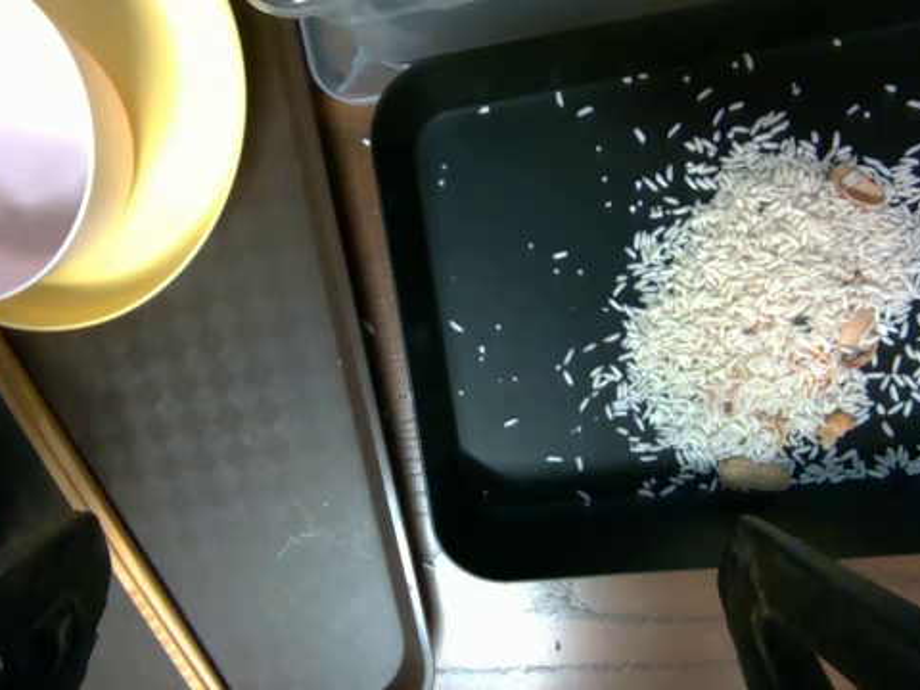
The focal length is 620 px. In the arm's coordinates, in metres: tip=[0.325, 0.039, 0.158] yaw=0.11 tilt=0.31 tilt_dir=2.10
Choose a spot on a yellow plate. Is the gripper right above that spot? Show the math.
Yellow plate: at (163, 45)
Going straight down, the gripper lands at: (460, 369)
Offset right in the image ~ -0.121 m
Offset up in the image ~ 0.130 m
Image right, in the arm's axes = (cos(yaw), sin(yaw)) = (cos(0.11), sin(0.11)) = (0.994, 0.110)
Image up, in the arm's axes = (-sin(yaw), cos(yaw)) = (-0.110, 0.994)
Move = offset right * image right + offset up * image up = -0.121 * (0.994, 0.110) + 0.130 * (-0.110, 0.994) = (-0.135, 0.116) m
New position = tip + move = (0.325, 0.039) + (-0.135, 0.116) = (0.190, 0.155) m
Distance to move = sqrt((-0.135)**2 + 0.116**2) = 0.178 m
Lined up (within 0.02 m)? 0.178 >= 0.02, so no
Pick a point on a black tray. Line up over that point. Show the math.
Black tray: at (524, 194)
Going straight down, the gripper lands at: (460, 369)
Offset right in the image ~ 0.024 m
Offset up in the image ~ 0.071 m
Image right, in the arm's axes = (cos(yaw), sin(yaw)) = (cos(0.11), sin(0.11)) = (0.994, 0.110)
Image up, in the arm's axes = (-sin(yaw), cos(yaw)) = (-0.110, 0.994)
Move = offset right * image right + offset up * image up = 0.024 * (0.994, 0.110) + 0.071 * (-0.110, 0.994) = (0.016, 0.073) m
New position = tip + move = (0.325, 0.039) + (0.016, 0.073) = (0.341, 0.112) m
Distance to move = sqrt(0.016**2 + 0.073**2) = 0.075 m
Lined up already (within 0.02 m)? 0.075 >= 0.02, so no
